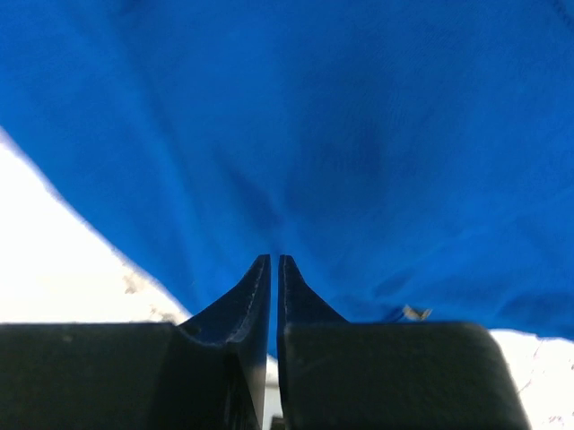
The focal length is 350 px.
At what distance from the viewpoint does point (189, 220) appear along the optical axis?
17.9 centimetres

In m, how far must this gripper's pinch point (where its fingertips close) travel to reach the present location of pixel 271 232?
0.032

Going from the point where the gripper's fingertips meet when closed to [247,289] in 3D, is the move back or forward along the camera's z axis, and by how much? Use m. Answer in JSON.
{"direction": "back", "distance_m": 0.044}

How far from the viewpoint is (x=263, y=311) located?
113mm

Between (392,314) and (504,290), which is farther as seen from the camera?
(392,314)

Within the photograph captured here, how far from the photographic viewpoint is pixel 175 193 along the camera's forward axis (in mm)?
171

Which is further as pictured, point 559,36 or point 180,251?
point 180,251

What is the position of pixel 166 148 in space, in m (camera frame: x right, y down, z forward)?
(-0.055, -0.031, 0.156)

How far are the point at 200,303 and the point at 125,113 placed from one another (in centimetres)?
12.0

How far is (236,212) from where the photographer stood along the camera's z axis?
0.566 ft

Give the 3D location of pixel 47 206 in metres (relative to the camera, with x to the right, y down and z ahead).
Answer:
(-0.141, -0.006, 0.203)

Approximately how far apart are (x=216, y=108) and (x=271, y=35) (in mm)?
36

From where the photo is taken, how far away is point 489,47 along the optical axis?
0.371ft

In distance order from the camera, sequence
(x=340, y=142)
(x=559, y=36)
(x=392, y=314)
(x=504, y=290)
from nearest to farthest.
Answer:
(x=559, y=36)
(x=340, y=142)
(x=504, y=290)
(x=392, y=314)

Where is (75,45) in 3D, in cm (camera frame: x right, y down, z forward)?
(-8.0, -6.5, 13.1)

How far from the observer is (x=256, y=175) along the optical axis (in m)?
0.159

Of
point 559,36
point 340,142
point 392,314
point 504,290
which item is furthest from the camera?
point 392,314

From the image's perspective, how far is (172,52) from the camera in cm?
12.8

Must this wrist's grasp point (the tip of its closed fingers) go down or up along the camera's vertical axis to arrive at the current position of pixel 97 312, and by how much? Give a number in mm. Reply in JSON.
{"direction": "down", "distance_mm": 55}

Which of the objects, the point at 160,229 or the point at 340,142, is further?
the point at 160,229

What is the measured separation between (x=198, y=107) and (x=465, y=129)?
10.4 cm

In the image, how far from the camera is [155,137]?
0.154 m

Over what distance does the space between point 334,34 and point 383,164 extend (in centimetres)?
5.4

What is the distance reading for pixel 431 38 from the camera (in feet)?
0.374

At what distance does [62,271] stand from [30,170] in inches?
3.42

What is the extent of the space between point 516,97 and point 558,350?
0.176 m

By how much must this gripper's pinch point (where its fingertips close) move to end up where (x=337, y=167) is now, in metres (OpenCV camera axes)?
(0.027, -0.041, 0.002)
